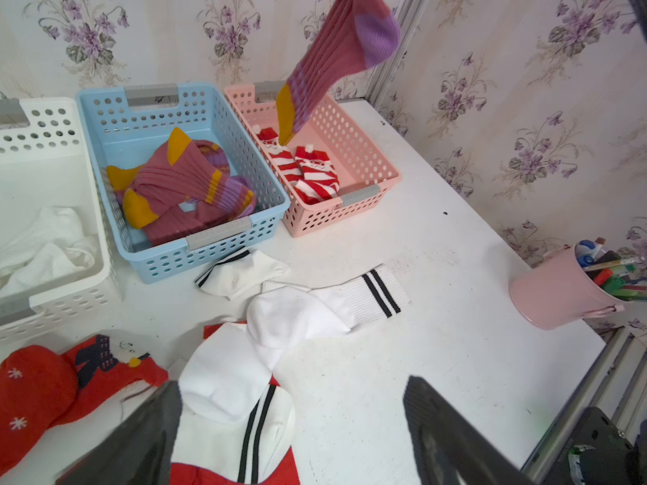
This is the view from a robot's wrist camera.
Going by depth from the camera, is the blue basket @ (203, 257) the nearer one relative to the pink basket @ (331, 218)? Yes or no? yes
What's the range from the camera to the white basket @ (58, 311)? Somewhere near 24.9 cm.
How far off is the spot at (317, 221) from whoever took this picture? I'd estimate 43.2 cm.
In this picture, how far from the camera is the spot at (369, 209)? That's 52.8 cm.
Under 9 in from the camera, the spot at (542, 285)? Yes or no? no
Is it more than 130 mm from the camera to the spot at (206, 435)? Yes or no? yes
